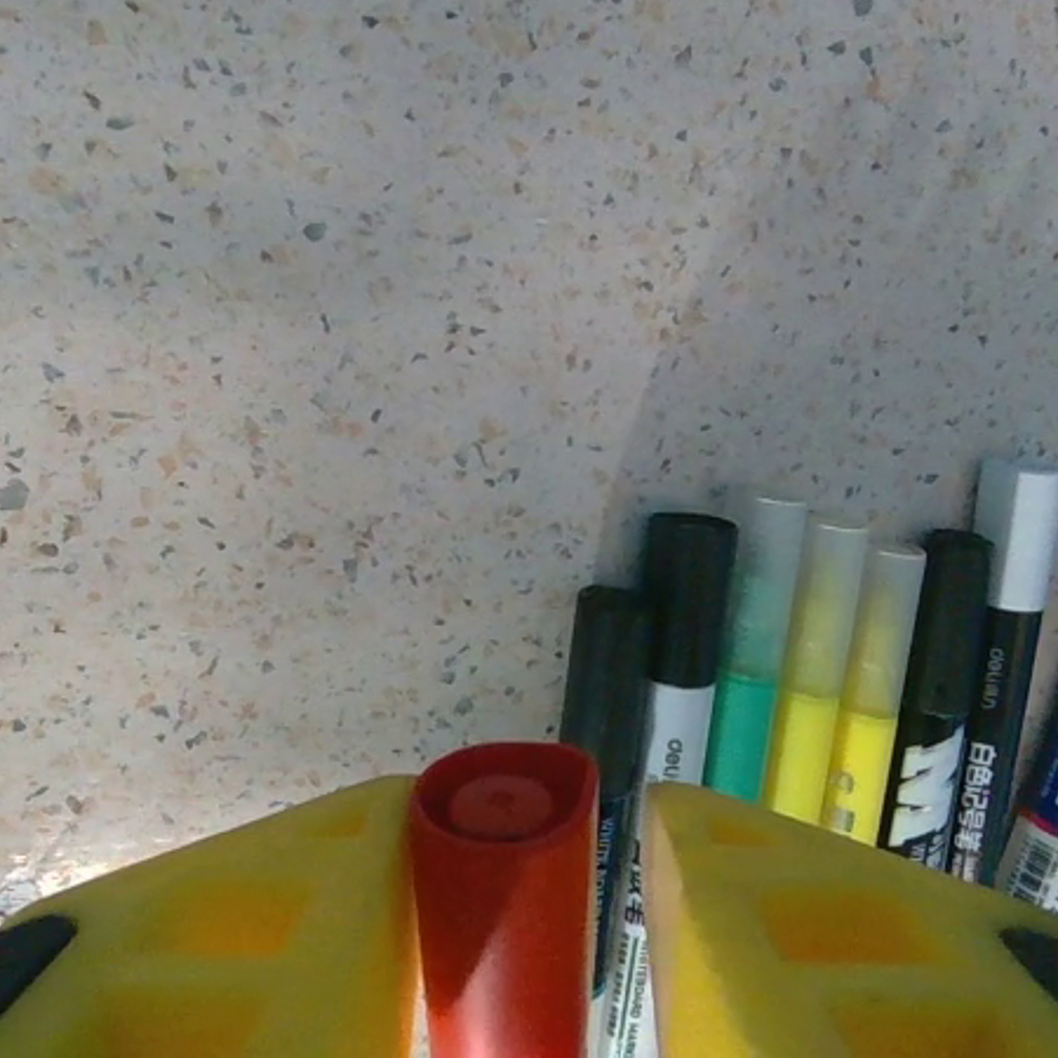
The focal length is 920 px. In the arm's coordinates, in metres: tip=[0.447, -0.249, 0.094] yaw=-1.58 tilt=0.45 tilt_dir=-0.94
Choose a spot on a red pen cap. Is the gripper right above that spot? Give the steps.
Red pen cap: at (501, 871)
Spot straight below the gripper: (534, 828)
Gap right in the image: about -0.007 m
Gap up in the image: about 0.004 m
Image right, in the arm's axes = (cos(yaw), sin(yaw)) = (cos(-1.58), sin(-1.58)) = (-0.009, -1.000)
Image up, in the arm's axes = (-sin(yaw), cos(yaw)) = (1.000, -0.009)
Move = gap right * image right + gap up * image up = -0.007 * (-0.009, -1.000) + 0.004 * (1.000, -0.009) = (0.004, 0.007) m
New position = tip + move = (0.447, -0.249) + (0.004, 0.007) = (0.451, -0.242) m
Distance to move = sqrt(0.004^2 + 0.007^2) = 0.008 m
Lined up (within 0.02 m)? 0.008 < 0.02, so yes
